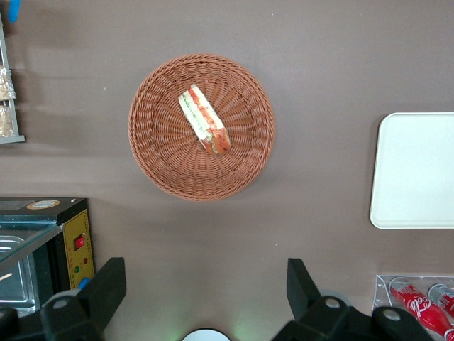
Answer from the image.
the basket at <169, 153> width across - 11.4in
